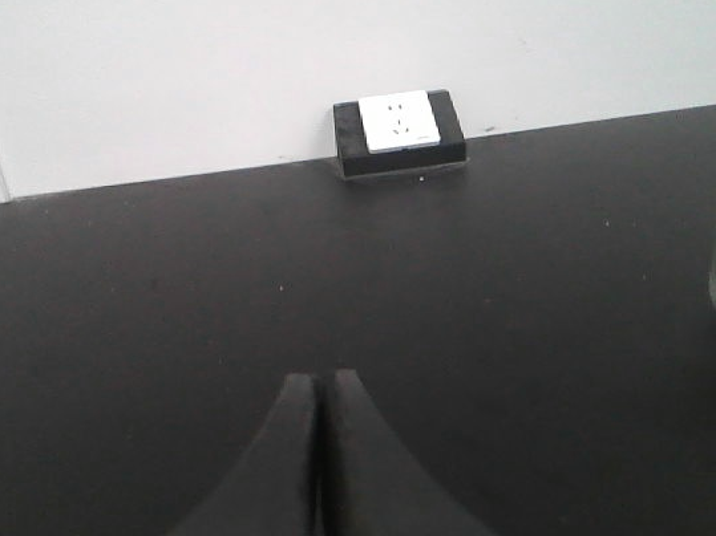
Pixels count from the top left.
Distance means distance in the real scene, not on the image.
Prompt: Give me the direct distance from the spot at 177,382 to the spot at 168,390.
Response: 0.9 cm

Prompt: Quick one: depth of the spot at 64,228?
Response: 70.6 cm

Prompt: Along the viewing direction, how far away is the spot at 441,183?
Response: 72.9 cm

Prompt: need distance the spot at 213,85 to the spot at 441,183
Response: 30.8 cm

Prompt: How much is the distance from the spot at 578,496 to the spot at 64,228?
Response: 59.0 cm

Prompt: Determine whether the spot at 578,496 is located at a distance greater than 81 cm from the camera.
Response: no

